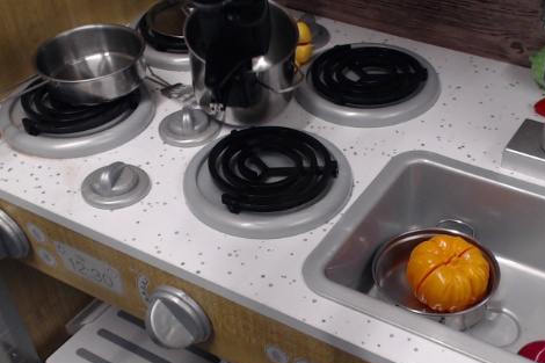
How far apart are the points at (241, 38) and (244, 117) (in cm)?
8.5
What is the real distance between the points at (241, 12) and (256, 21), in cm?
1.2
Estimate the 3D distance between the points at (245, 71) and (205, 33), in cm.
3.9
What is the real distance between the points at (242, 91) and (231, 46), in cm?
3.7
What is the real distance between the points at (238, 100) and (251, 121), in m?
0.03
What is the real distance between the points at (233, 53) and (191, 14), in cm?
4.1
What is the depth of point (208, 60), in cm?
52.5
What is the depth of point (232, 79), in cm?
51.7
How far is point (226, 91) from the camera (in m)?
0.51
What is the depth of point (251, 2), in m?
0.49
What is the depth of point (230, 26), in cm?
49.3
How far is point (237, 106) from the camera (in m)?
0.56
